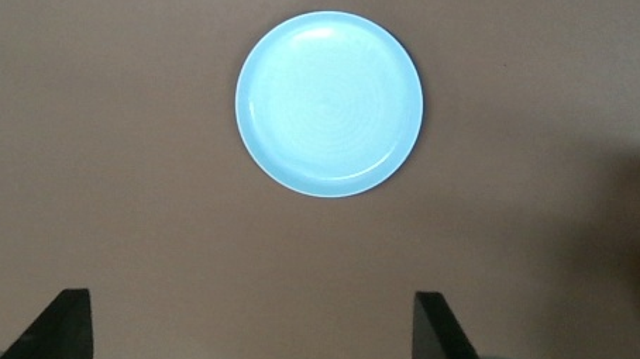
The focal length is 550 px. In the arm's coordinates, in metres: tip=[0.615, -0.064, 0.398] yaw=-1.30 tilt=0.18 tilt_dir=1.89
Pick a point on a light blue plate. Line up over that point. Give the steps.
Light blue plate: pixel (330, 95)
Spot straight below the gripper: (346, 138)
Gap right in the picture ≈ -0.016 m
Gap up in the picture ≈ 0.045 m
Picture right, in the arm's axes = (cos(yaw), sin(yaw)) = (cos(-1.30), sin(-1.30)) = (0.267, -0.964)
Picture up, in the arm's axes = (-sin(yaw), cos(yaw)) = (0.964, 0.267)
Move = gap right × picture right + gap up × picture up = -0.016 × (0.267, -0.964) + 0.045 × (0.964, 0.267) = (0.039, 0.027) m
New position = tip + move = (0.615, -0.064) + (0.039, 0.027) = (0.654, -0.037) m
Distance to move = √(0.039² + 0.027²) = 0.047 m
Already lined up (within 0.02 m)? 0.047 ≥ 0.02, so no
